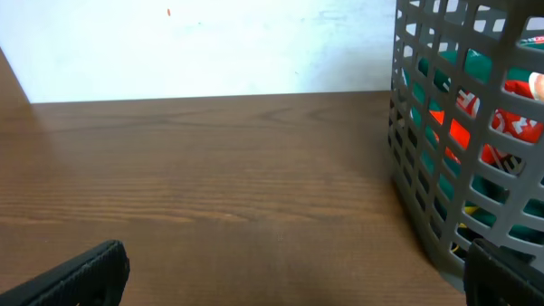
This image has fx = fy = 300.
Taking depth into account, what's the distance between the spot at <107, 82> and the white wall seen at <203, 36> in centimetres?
Best guess: 23.4 cm.
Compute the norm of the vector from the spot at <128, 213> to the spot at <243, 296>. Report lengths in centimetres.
17.9 cm or so.
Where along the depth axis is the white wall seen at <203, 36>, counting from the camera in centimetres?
I'd estimate 55.6 cm.
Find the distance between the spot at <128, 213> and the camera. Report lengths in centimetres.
Roughly 34.3 cm from the viewpoint.
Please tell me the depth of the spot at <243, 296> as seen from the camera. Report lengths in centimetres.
Estimated at 25.4 cm.
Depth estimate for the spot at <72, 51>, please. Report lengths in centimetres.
Looks like 57.2 cm.
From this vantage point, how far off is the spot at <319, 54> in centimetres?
The depth is 57.4 cm.
